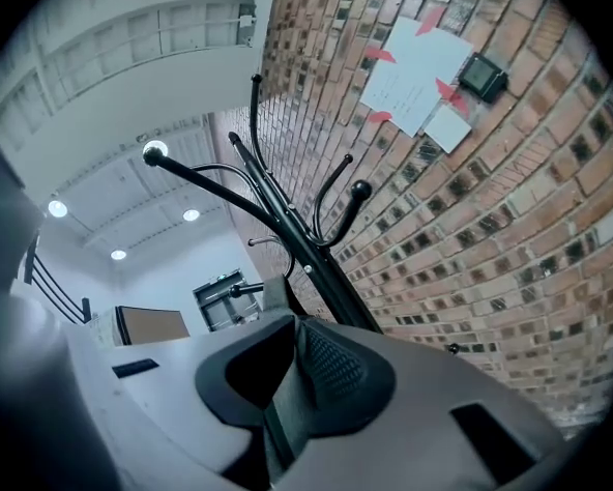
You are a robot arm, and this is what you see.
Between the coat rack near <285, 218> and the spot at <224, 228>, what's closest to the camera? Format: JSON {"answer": "coat rack near <285, 218>"}
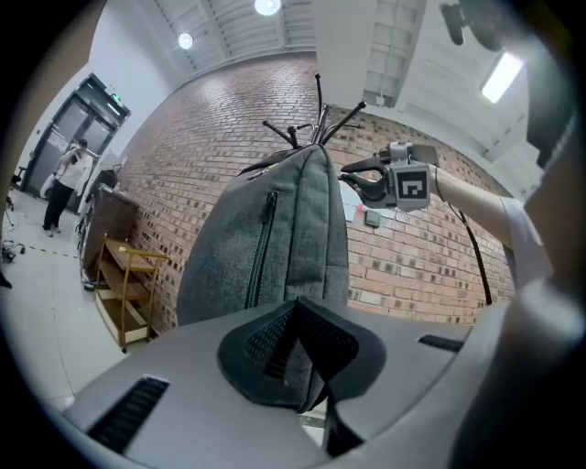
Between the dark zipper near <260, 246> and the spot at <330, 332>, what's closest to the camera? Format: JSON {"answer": "spot at <330, 332>"}
